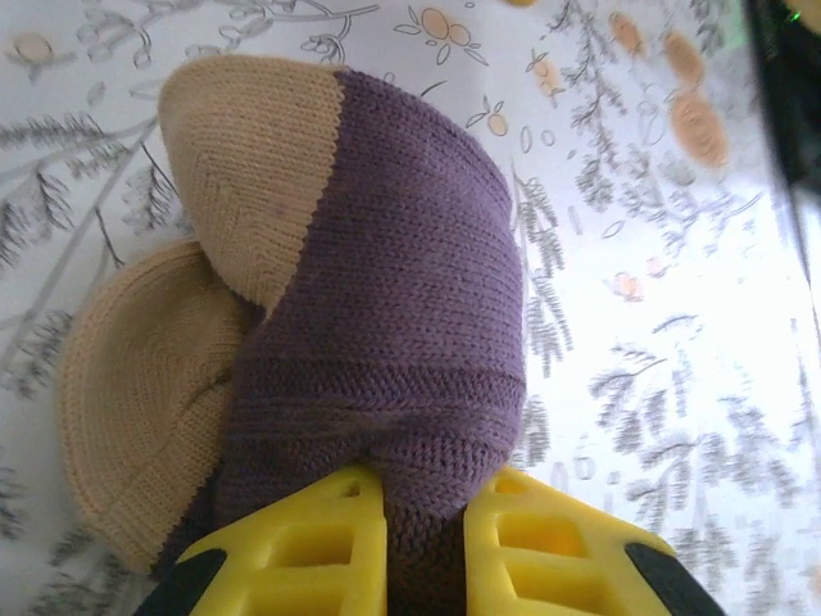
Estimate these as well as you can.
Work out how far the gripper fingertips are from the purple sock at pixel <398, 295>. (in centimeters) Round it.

4 centimeters in a straight line.

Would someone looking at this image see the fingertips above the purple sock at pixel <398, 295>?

No.

